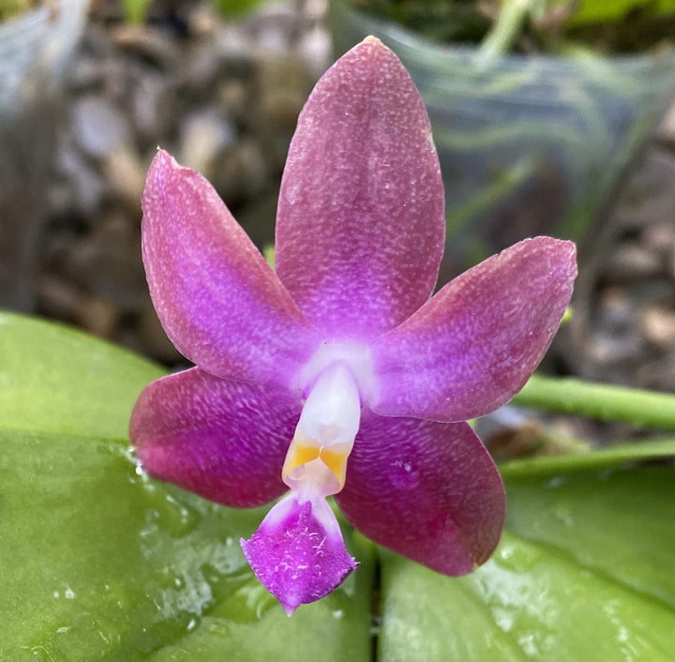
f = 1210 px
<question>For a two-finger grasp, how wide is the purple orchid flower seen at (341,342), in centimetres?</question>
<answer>3.6cm.</answer>
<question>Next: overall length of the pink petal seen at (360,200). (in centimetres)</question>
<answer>2.9cm.</answer>
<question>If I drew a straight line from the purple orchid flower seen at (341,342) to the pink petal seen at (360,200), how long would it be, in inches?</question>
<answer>0.6in.</answer>
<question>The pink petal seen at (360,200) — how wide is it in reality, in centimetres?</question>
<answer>1.6cm.</answer>
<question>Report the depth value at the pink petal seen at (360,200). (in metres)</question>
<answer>0.117m.</answer>
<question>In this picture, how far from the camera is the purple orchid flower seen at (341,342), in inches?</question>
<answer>4.8in.</answer>
